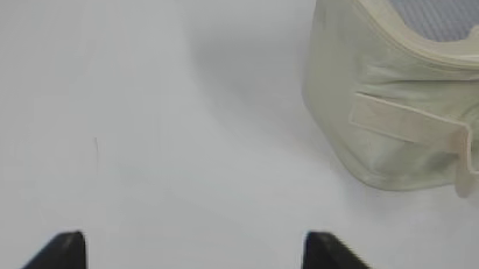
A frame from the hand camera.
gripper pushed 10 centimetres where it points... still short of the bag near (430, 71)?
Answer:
yes
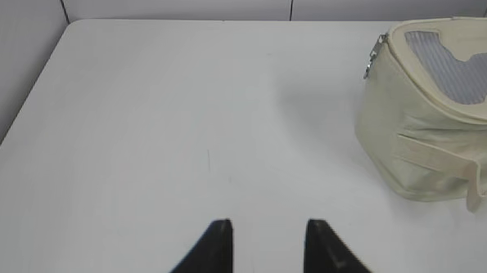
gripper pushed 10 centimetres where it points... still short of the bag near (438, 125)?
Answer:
yes
